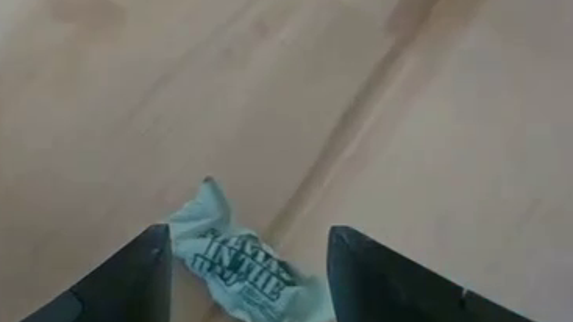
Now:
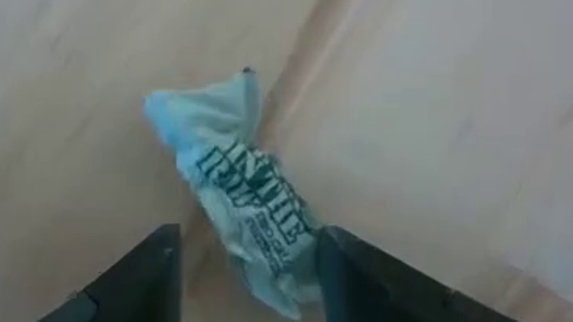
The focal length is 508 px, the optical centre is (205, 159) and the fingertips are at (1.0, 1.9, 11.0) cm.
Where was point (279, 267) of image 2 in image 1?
[273, 318]
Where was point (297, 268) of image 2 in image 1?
[291, 311]
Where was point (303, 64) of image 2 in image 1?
[321, 173]
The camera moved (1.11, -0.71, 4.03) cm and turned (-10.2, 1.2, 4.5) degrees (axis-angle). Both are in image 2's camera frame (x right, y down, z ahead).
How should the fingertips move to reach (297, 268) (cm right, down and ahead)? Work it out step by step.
Match in image 1: (291, 311)
Lens distortion: small
Without the rotation = (291, 311) rotated by (10.2, -1.2, -4.5) degrees = (285, 210)
Parallax in y = 210 - 268 = -58 px
Pixels from centre = 210 - 159 = 51 px
Depth = (focal length × move down - pixels from centre × move ahead) / parallax = (508 × (-0.71) - 51 × 4.03) / (-58) = (-360.68 - 205.53) / (-58) = -566.21 / (-58) = 9.8 cm
Right of the camera = (x - centre x) × depth / focal length = (297 - 205) × 9.8 / 508 = 1.8 cm
Down from the camera = (y - centre y) × depth / focal length = (268 - 159) × 9.8 / 508 = 2.1 cm
Offset = (right, down, depth) - fingertips = (1.8, 2.1, 9.8) - (1.0, 1.9, 11.0) = (0.8, 0.2, -1.2) cm
Would closing now pinch that exact spot? yes
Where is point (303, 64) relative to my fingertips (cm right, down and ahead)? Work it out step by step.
Match in image 1: (321, 173)
Lens distortion: small, but the shift is too small to rely on once the turn is undone
Depth by eye ≈ 11.6 cm
Right of the camera = (x - centre x) × depth / focal length = (303 - 205) × 11.6 / 508 = 2.2 cm
Down from the camera = (y - centre y) × depth / focal length = (64 - 159) × 11.6 / 508 = -2.2 cm
Offset = (right, down, depth) - fingertips = (2.2, -2.2, 11.6) - (1.0, 1.9, 11.0) = (1.2, -4.1, 0.6) cm
Would closing now pinch that exact spot? no
